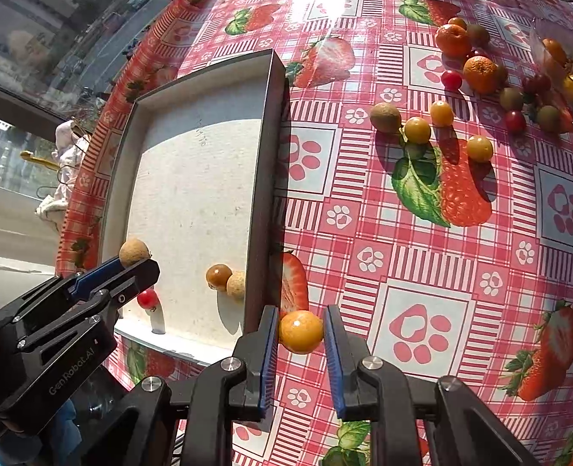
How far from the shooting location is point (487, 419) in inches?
1.55

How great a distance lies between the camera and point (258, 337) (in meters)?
0.091

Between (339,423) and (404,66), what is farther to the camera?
(404,66)

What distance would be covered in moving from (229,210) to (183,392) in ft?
0.595

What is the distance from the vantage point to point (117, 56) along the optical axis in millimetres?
2629

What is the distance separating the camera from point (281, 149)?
22.8 centimetres

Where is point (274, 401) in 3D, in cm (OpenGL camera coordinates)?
(-1.2, -14.2, -19.0)

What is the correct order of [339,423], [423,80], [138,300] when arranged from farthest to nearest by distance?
1. [138,300]
2. [423,80]
3. [339,423]

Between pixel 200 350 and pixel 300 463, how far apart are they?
139 mm

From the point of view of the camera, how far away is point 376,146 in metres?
0.200

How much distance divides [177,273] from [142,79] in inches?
12.12

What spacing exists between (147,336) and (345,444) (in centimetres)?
21.2

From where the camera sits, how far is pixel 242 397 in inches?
2.52

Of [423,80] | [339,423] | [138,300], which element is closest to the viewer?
[339,423]

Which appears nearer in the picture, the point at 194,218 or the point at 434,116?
the point at 434,116

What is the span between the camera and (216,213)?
0.777ft

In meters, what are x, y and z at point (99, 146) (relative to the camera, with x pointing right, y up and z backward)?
(-0.259, 0.123, -0.283)

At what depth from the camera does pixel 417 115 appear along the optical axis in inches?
7.52

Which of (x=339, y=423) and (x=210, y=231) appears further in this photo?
(x=210, y=231)

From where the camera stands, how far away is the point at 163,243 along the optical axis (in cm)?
25.5

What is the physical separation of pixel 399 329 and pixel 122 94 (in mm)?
440

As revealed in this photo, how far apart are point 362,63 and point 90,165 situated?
354 millimetres

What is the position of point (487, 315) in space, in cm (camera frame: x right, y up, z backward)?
(14.7, -5.9, -14.5)
